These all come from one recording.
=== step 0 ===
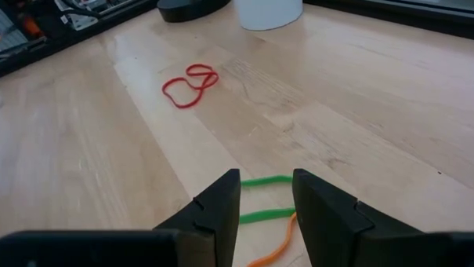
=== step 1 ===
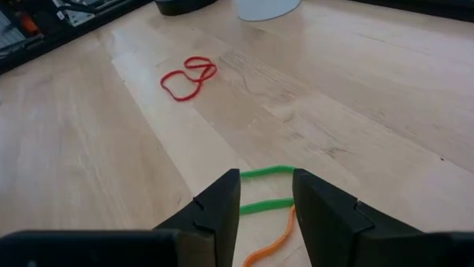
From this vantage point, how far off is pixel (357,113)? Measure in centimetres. Maybe 20.0 centimetres.
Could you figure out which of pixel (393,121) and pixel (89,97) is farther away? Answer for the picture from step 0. Pixel (89,97) is farther.
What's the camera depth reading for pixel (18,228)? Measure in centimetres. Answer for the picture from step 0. Roughly 21.6 centimetres from the viewpoint.
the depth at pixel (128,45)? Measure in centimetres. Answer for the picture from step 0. Close to 46.4 centimetres.
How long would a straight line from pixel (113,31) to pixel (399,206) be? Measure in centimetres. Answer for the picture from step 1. Roughly 55.9 centimetres.
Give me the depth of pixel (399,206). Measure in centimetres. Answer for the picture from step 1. Approximately 14.5 centimetres.
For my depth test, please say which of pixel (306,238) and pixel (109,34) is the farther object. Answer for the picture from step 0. Pixel (109,34) is the more distant one.
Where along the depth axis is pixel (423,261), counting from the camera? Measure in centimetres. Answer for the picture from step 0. Approximately 3.9 centimetres.
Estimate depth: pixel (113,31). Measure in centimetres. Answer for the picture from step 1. Around 51.1 centimetres.
